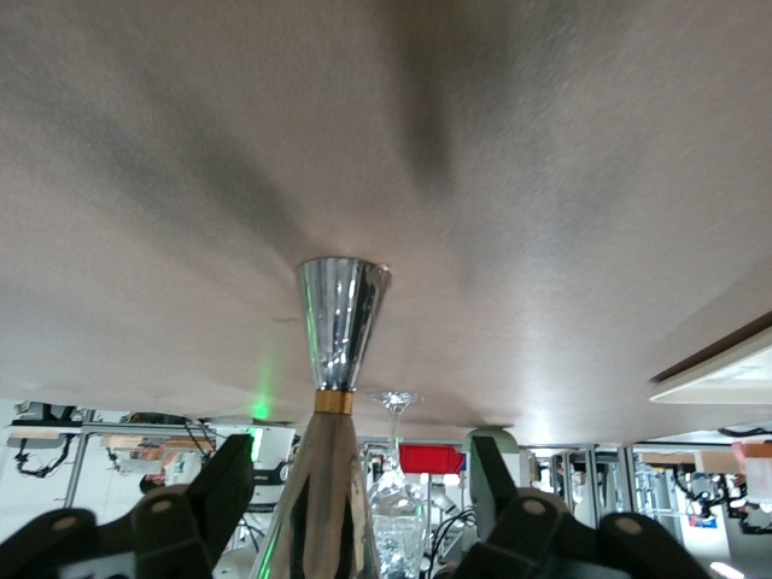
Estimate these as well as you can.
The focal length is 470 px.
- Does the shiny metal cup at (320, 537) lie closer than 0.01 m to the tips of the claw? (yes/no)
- No
